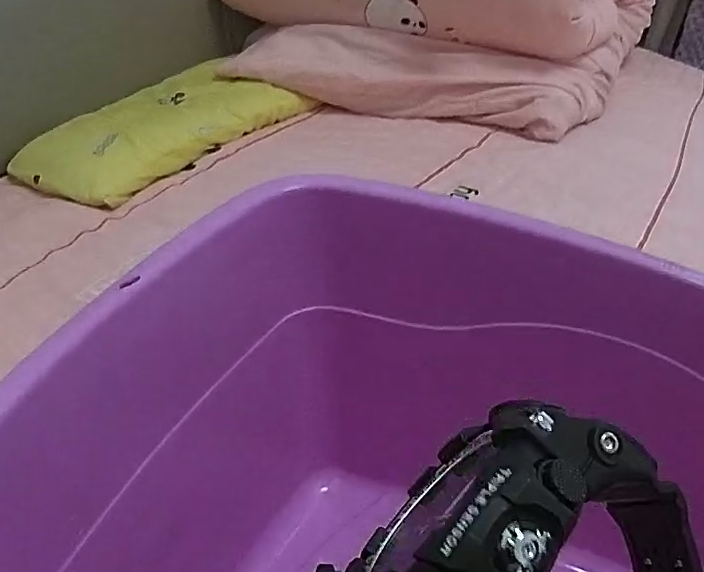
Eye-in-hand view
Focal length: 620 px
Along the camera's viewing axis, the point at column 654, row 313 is 9 inches out.
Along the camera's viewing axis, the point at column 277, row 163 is 30 inches out.
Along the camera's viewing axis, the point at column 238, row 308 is 11 inches out.
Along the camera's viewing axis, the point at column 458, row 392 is 12 inches out.
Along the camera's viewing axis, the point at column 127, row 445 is 9 inches out.
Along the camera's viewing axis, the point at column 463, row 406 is 12 inches out.
